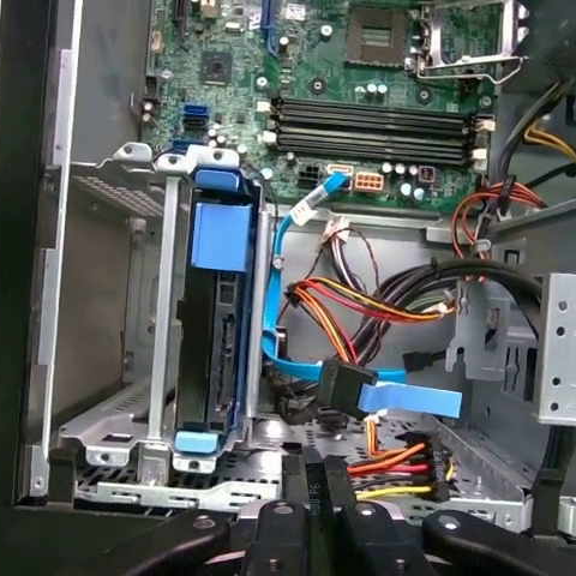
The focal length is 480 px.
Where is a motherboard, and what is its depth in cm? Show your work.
Position in the image: (306, 87)
Opposite edges: (147, 85), (492, 115)
Apparent size = √((492 - 147)² + (115 - 85)²) = 346 px
Real size ≈ 23.6 cm
Distance = focal length × real size / apparent size = 480 × 23.6 / 346 = 32.7 cm
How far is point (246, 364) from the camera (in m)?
0.203
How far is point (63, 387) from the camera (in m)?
0.230
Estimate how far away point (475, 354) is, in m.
0.291
